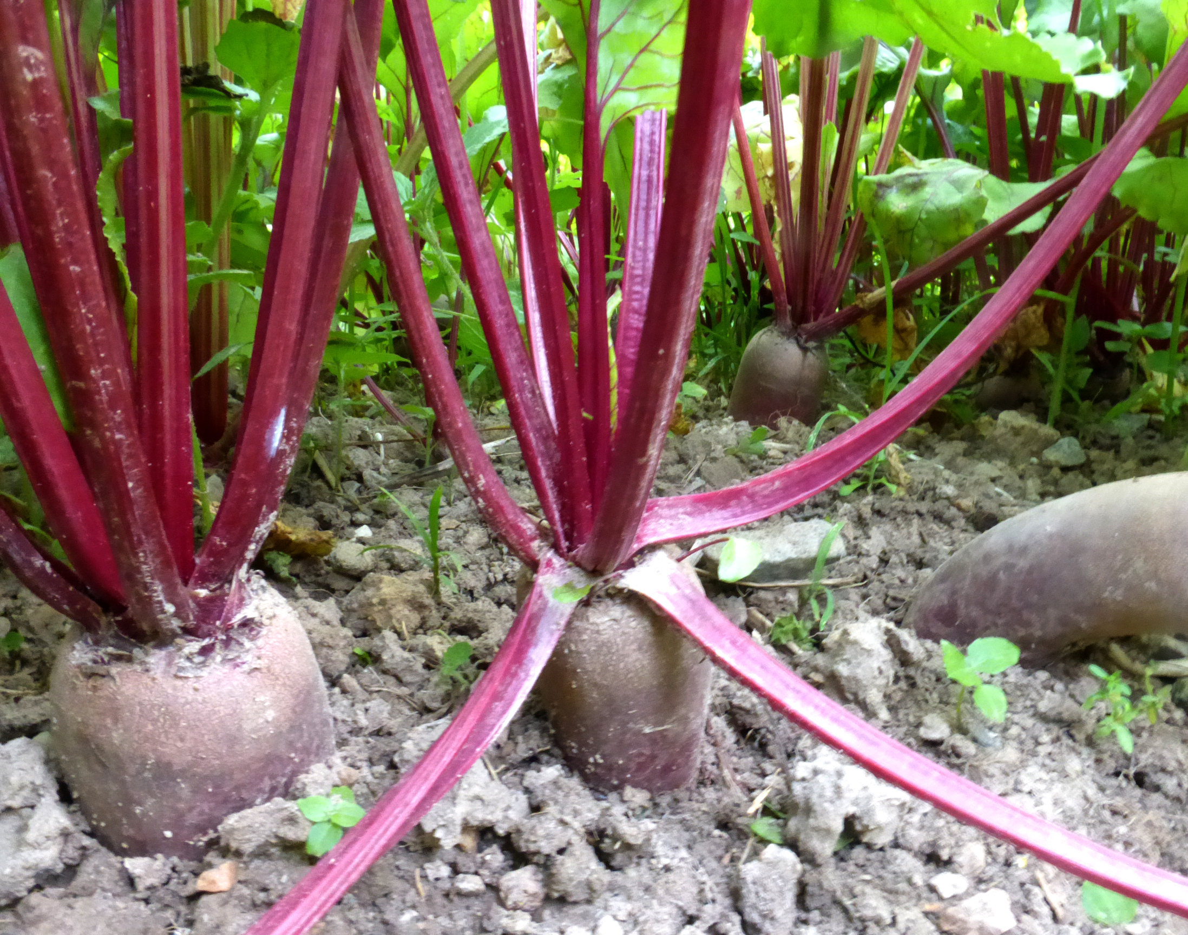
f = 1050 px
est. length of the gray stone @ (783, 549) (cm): 6
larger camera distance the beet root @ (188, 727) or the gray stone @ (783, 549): gray stone
